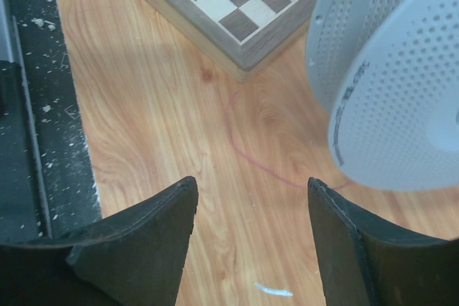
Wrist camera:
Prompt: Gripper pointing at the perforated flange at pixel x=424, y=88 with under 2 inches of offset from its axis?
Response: no

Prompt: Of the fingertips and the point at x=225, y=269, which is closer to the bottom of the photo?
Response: the point at x=225, y=269

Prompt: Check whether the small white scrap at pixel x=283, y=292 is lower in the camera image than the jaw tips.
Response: yes

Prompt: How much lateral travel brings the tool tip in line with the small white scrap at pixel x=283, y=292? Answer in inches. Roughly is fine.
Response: right: 1 inch

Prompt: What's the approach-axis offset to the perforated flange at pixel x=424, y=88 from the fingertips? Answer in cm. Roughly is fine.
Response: 2 centimeters

